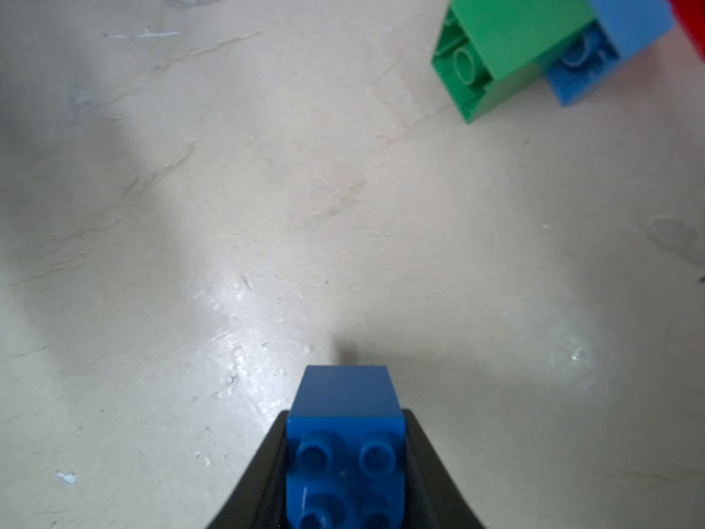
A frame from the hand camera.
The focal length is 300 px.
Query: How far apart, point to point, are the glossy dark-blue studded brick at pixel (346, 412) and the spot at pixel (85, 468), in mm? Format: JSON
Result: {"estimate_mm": 149}
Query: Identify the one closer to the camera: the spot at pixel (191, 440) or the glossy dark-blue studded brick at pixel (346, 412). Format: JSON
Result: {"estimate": "glossy dark-blue studded brick at pixel (346, 412)"}
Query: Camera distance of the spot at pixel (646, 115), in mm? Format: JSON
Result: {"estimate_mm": 132}
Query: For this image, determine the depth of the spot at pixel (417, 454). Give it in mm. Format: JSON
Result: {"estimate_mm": 75}
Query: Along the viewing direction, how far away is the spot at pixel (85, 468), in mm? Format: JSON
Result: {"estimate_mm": 141}
